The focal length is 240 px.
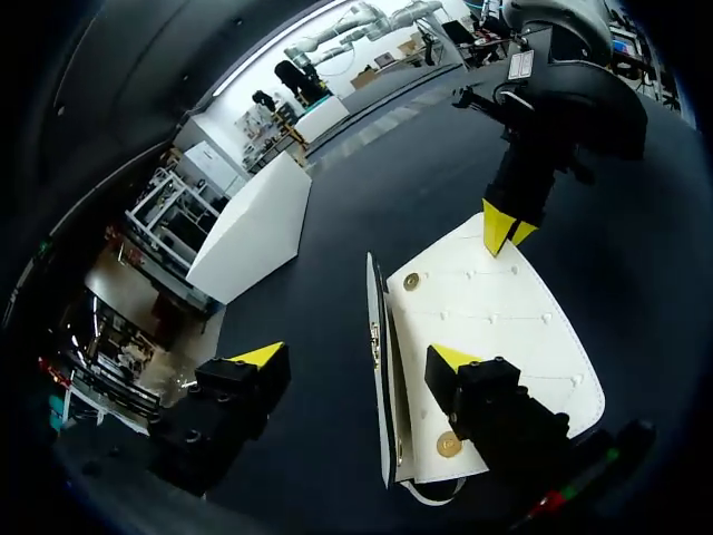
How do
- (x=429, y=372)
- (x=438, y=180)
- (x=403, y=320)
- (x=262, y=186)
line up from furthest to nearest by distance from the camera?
(x=262, y=186) > (x=438, y=180) > (x=403, y=320) > (x=429, y=372)

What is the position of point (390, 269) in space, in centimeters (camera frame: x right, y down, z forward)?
(4.6, 0.4, 31.6)

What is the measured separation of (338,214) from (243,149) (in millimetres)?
5248

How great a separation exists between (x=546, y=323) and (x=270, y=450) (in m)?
0.350

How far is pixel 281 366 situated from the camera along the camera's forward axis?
103 mm

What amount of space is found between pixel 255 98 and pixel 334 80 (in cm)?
160.7

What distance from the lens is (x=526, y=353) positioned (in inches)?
4.55

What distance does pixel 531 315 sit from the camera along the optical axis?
0.414ft

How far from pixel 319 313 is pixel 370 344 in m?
0.113

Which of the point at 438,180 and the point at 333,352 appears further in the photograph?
the point at 438,180

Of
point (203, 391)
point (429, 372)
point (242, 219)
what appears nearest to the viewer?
point (203, 391)

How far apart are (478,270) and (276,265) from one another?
17.04 inches

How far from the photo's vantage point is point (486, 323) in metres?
0.147

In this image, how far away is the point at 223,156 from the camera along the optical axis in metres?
3.962

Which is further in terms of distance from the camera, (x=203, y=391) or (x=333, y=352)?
(x=333, y=352)

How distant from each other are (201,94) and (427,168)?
199.97 inches

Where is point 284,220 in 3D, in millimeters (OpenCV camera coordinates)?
(-162, -104, 513)

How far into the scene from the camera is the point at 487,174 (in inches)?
12.00

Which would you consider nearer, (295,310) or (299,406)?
(299,406)

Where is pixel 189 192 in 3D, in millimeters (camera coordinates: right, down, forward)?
(-2783, -1232, 3097)

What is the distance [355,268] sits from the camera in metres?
0.360

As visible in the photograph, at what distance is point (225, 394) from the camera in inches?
2.54

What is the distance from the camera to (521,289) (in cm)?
14.1
